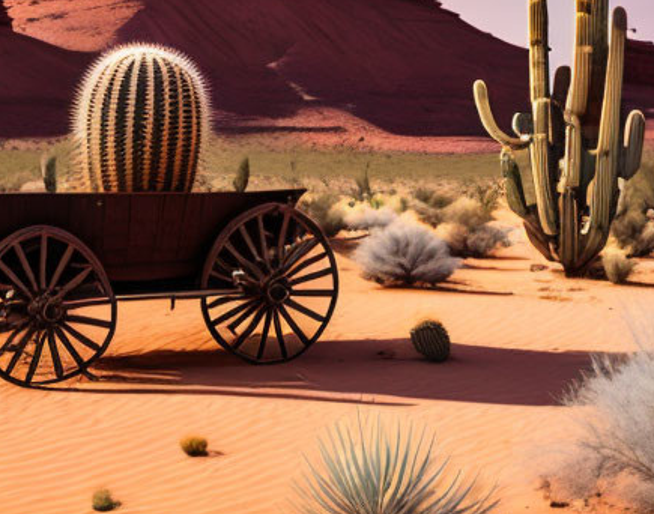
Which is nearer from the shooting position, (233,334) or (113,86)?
(113,86)

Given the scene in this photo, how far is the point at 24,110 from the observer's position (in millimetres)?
70801

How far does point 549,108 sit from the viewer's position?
51.2 ft

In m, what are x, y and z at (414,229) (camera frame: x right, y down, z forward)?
(1.30, -0.43, 15.82)

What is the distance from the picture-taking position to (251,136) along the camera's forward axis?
7414cm

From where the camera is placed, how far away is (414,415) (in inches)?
319

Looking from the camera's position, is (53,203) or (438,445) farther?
(53,203)

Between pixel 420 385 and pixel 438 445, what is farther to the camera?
pixel 420 385

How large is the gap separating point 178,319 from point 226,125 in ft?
211

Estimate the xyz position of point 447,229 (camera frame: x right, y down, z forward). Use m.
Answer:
(2.23, -0.53, 19.70)

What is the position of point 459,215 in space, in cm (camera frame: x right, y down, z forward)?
(260, -83, 2085)

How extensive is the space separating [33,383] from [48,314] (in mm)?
624

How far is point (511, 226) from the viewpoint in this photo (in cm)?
2277

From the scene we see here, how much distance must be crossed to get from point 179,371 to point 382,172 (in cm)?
4312

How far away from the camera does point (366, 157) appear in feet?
211

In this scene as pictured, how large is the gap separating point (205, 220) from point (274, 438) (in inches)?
103

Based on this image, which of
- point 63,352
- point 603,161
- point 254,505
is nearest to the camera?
point 254,505

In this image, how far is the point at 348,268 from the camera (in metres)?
16.9

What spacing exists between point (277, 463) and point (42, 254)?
2914mm

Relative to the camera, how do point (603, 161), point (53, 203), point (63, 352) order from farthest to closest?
point (603, 161)
point (63, 352)
point (53, 203)

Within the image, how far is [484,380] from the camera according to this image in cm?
955

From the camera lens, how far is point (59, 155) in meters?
54.0

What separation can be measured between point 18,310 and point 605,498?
16.7ft
